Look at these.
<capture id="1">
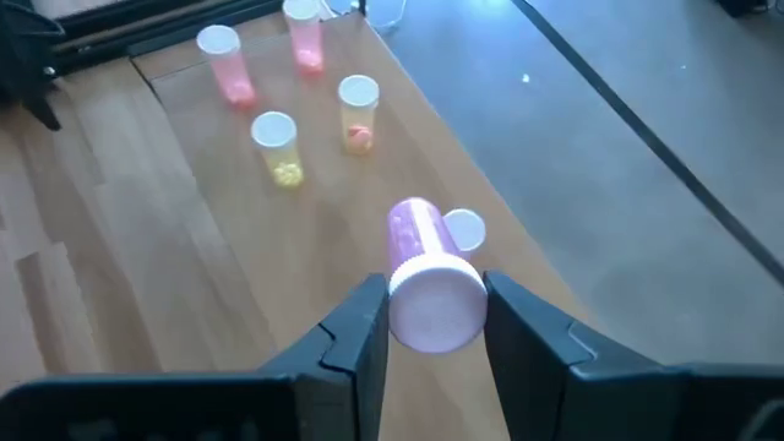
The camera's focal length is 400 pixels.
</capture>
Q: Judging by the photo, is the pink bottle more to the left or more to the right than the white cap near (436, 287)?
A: Left
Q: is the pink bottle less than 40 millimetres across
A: Yes
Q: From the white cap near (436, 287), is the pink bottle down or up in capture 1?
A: Up
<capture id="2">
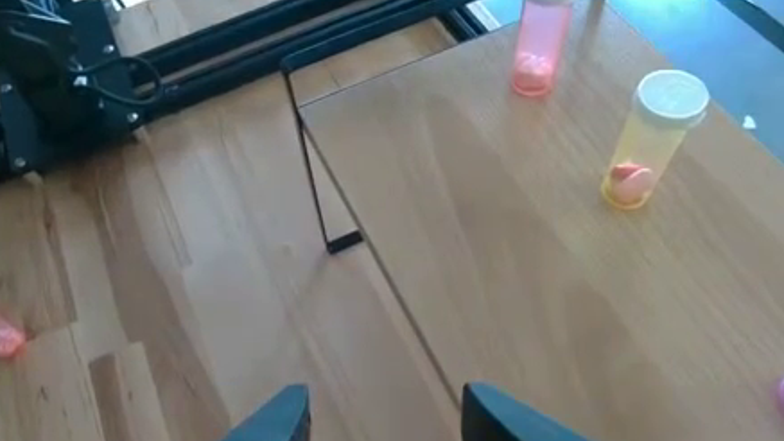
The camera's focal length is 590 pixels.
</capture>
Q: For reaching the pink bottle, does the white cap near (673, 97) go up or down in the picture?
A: Up
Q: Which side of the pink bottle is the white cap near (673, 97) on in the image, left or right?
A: Right
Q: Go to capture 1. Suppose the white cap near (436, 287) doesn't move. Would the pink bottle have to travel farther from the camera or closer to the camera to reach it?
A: Closer
